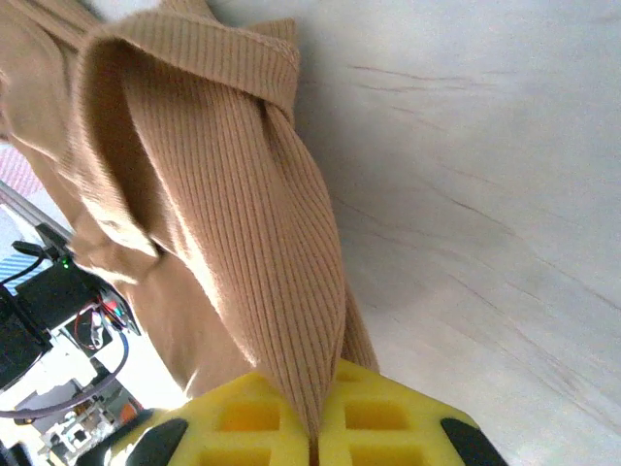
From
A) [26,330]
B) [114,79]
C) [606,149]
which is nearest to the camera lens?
[606,149]

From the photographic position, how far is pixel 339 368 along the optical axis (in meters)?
0.081

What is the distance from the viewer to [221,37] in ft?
0.282

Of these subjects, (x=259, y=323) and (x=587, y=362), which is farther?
(x=587, y=362)

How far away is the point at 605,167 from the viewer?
73 millimetres

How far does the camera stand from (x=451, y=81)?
0.082m

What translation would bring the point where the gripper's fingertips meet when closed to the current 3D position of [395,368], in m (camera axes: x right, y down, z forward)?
(0.035, 0.020, 0.062)

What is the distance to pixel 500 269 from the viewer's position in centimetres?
10.0

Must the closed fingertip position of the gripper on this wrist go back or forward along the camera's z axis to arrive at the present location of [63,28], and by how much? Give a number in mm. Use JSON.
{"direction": "forward", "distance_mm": 73}

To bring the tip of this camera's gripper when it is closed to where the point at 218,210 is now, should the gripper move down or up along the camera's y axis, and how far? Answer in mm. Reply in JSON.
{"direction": "up", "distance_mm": 40}

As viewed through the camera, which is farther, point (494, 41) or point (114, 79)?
point (114, 79)

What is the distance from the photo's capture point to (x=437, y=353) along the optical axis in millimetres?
134

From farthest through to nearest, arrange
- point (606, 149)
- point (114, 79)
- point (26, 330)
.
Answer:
point (26, 330) > point (114, 79) > point (606, 149)

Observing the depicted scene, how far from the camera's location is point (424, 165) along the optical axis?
0.098m

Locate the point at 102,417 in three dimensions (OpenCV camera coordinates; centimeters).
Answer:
(-155.8, 140.4, 288.8)

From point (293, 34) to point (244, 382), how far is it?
0.084 metres

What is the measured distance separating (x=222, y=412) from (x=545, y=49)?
8.8cm

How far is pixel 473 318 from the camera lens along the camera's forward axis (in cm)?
11.5

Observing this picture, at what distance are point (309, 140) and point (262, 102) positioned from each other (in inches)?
1.11

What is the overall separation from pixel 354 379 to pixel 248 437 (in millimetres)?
27

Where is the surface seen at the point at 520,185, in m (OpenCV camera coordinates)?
(0.048, -0.011, 0.085)

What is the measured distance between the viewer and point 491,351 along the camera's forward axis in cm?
11.7

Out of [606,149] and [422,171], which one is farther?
[422,171]

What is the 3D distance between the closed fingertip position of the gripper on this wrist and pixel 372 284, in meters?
0.051

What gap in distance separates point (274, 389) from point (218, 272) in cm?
2.6

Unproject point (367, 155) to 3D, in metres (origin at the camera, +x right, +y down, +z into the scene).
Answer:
(0.017, -0.022, 0.107)

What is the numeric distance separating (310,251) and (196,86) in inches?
1.89
